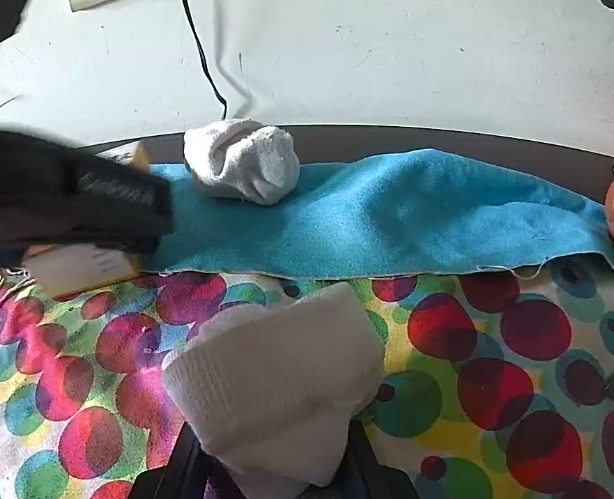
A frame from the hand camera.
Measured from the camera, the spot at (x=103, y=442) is 12.5 centimeters away.
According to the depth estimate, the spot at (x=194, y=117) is 31.3 centimeters from the camera.
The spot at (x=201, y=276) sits 18.4 centimeters from the camera.
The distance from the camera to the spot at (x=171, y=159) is 28.4 centimeters.
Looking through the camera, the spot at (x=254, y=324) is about 10.1 centimeters away.
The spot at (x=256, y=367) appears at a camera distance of 9.6 centimeters.
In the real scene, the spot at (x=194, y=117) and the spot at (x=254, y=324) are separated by 25.5 centimeters, point to point.
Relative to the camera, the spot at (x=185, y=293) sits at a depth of 17.6 centimeters.
